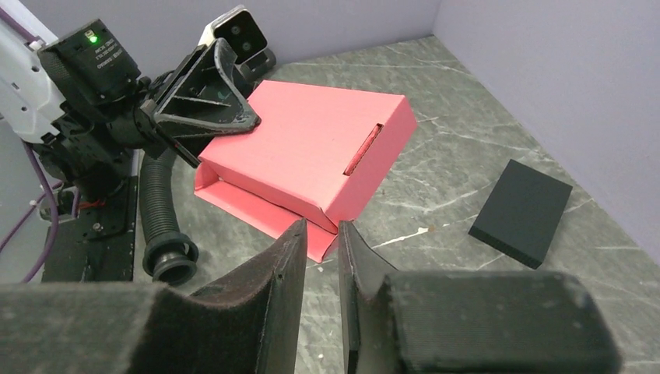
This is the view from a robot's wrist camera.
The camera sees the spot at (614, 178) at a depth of 50.2 centimetres.
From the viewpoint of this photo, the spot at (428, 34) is 88.6 centimetres away.
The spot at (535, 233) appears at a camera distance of 47.4 centimetres.
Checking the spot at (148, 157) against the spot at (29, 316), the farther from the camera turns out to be the spot at (148, 157).
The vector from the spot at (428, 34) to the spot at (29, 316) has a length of 98.6 centimetres.
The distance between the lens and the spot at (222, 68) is 27.3 centimetres.
